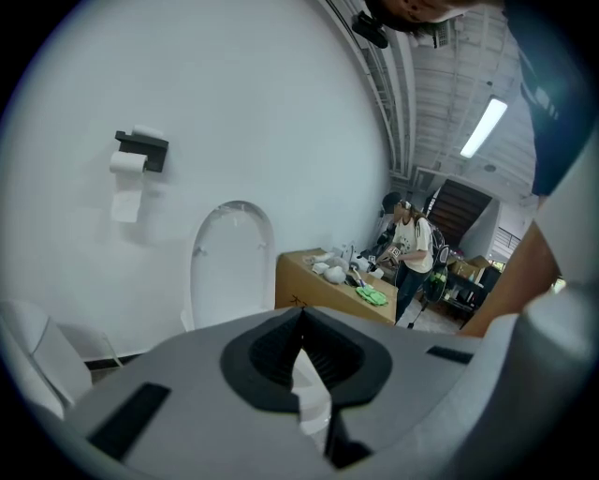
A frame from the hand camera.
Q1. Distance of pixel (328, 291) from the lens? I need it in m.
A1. 0.740 m.

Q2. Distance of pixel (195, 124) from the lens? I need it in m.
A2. 0.348 m.

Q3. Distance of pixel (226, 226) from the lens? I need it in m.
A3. 0.441 m.

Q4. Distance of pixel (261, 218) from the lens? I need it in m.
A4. 0.544 m.

